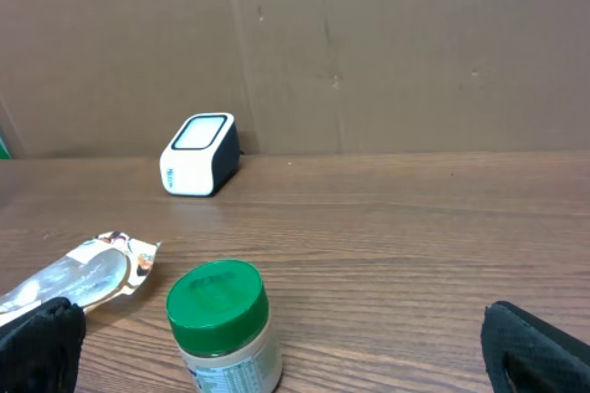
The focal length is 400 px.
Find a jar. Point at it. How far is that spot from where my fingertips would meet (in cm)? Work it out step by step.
Where the fingertips would meet: at (289, 320), depth ≈ 9.5 cm
Jar: at (217, 305), depth ≈ 25.5 cm
Ahead = object depth − fingertip depth = 25.5 − 9.5 = 16.0 cm
Right of the fingertips ≈ -4.6 cm
Down from the fingertips ≈ 4.9 cm
Total distance = √(ahead² + right² + down²) = √(16.0² + (-4.6)² + 4.9²) = 17.4 cm
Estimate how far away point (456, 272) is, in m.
0.36
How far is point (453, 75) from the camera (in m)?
0.55
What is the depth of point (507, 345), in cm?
8.6
